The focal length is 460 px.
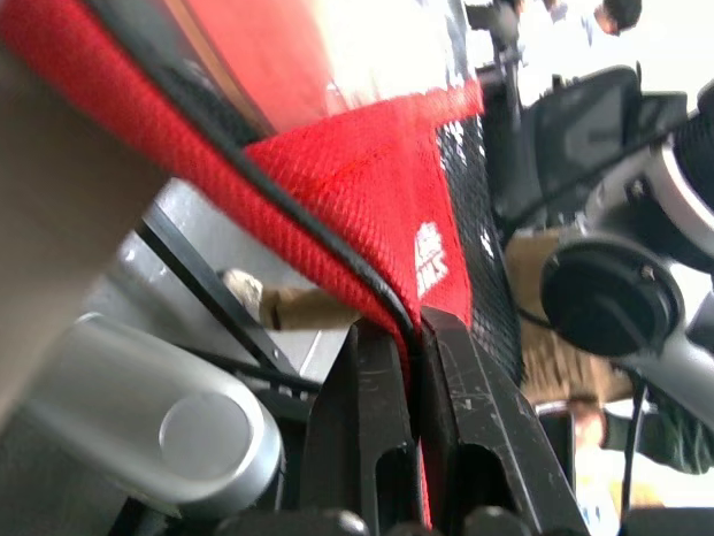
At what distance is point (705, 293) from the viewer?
208 millimetres

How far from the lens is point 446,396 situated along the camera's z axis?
68 mm

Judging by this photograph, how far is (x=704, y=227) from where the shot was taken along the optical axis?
190mm

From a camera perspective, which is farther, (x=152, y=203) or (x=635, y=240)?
(x=635, y=240)

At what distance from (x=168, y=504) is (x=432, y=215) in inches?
11.03

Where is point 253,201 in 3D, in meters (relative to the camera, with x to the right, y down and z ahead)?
(-0.015, -0.010, 0.065)

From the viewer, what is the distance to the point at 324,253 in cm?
7.2

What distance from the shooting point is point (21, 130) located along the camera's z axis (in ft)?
0.284

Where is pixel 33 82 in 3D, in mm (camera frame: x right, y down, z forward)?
(-64, -37, 87)

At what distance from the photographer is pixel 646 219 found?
8.15 inches

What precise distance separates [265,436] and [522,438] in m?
0.280

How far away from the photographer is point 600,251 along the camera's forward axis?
0.216 m

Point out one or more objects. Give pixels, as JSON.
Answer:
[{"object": "paddle", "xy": [322, 52]}, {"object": "small white logo", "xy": [430, 253]}]

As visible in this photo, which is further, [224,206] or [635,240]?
[635,240]

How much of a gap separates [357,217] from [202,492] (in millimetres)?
287

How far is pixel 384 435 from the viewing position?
0.060m

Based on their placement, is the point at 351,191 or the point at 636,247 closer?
the point at 351,191
